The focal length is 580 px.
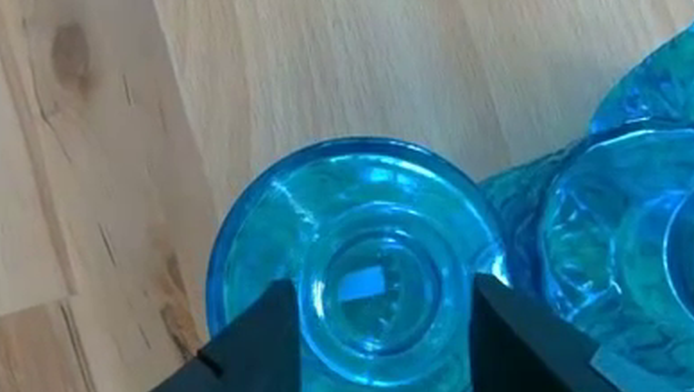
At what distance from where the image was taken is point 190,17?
0.698 feet

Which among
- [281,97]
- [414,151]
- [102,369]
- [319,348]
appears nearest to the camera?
[319,348]

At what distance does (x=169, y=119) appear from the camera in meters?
0.253

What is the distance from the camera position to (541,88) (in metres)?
0.219

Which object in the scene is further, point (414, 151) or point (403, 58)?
point (403, 58)

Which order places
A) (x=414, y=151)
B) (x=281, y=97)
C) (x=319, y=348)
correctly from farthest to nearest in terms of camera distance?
(x=281, y=97), (x=414, y=151), (x=319, y=348)

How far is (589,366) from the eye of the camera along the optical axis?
7.0cm

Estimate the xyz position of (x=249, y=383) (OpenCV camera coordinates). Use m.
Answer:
(-0.011, 0.022, 0.067)

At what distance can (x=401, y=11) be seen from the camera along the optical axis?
219 millimetres

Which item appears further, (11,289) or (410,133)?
(11,289)

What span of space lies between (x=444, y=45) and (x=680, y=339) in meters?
0.133

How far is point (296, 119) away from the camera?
0.695 feet

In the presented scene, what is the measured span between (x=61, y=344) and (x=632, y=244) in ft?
0.727

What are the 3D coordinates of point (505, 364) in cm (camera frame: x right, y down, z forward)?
(2.2, 2.4, 8.2)

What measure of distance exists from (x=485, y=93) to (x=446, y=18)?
1.25 inches

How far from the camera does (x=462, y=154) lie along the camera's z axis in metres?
0.215

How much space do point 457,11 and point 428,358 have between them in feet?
0.486

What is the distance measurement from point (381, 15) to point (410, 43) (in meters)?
0.015

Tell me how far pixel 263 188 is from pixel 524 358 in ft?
0.219

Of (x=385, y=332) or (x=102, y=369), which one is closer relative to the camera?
(x=385, y=332)

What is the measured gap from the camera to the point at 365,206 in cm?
12.1

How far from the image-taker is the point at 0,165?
0.807ft

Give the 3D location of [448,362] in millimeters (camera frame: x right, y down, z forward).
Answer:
(20, 33, 115)
